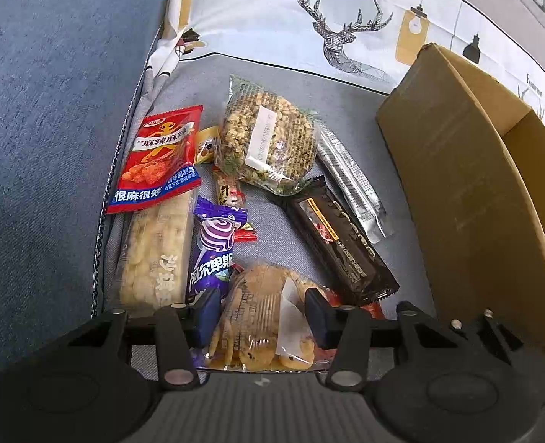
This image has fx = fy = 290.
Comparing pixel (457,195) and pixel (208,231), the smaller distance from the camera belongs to pixel (208,231).
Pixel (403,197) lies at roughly 290 millimetres from the camera.
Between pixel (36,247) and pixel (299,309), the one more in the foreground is pixel (36,247).
